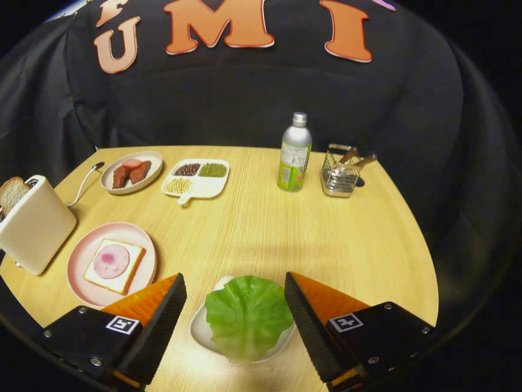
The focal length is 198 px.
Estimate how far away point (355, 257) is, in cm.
29.4
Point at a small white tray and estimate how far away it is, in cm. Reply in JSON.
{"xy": [202, 332], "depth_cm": 20.9}
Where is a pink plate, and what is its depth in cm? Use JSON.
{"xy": [81, 259], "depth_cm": 28.8}
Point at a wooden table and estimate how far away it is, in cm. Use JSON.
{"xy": [267, 231], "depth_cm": 36.2}
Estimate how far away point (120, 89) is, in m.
0.666
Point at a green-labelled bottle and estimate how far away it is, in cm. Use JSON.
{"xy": [294, 153], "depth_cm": 36.5}
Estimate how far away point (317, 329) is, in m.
0.066
